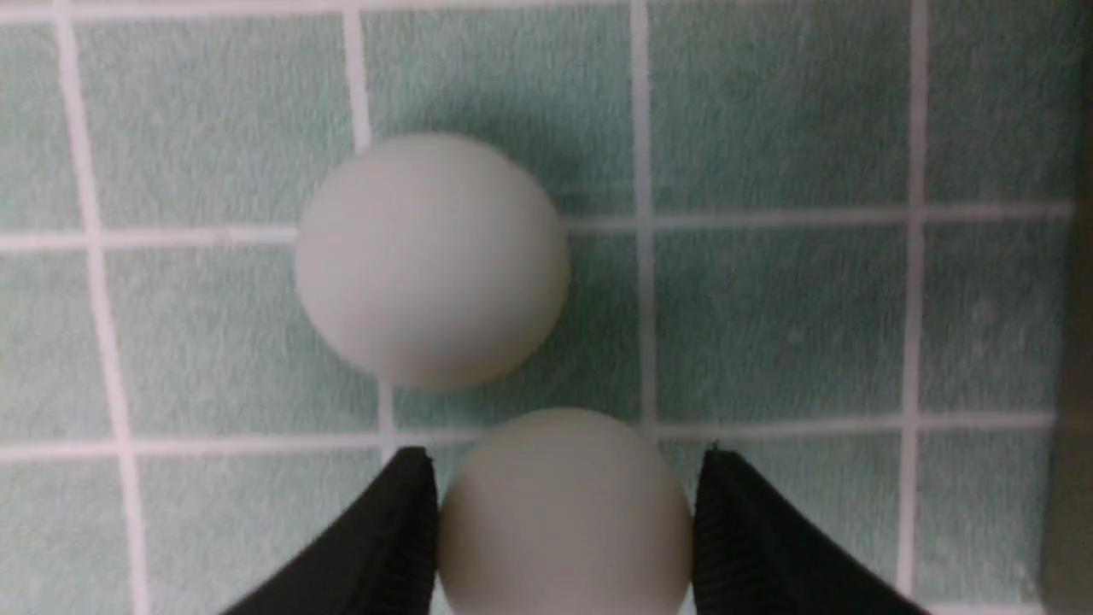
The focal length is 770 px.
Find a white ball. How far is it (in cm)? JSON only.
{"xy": [434, 257], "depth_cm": 11.0}
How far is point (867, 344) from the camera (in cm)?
14.3
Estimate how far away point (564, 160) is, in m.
0.138
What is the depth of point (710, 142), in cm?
13.8
